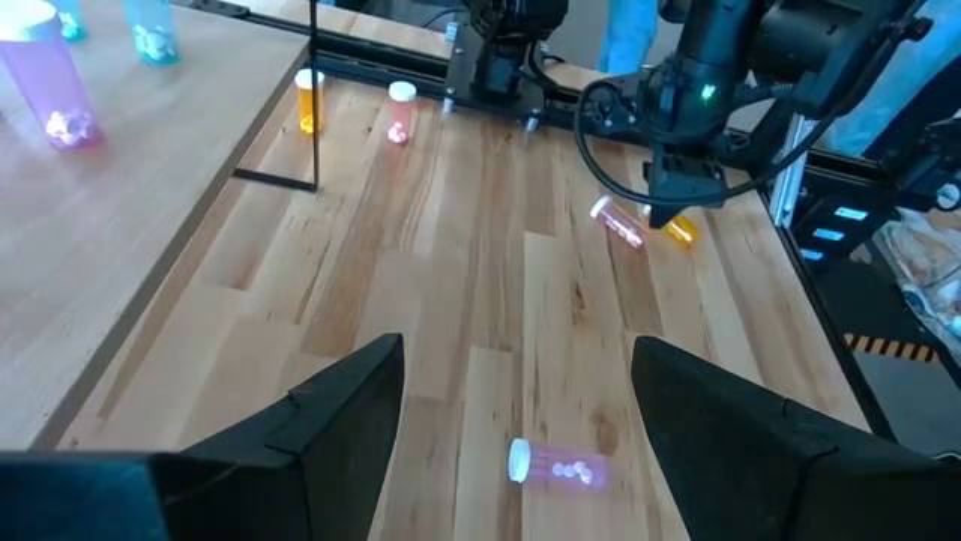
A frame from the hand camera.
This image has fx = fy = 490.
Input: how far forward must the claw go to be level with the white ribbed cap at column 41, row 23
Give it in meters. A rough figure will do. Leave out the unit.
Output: 0.12
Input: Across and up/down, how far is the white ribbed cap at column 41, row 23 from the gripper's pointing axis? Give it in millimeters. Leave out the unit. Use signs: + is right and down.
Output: (-192, -85)
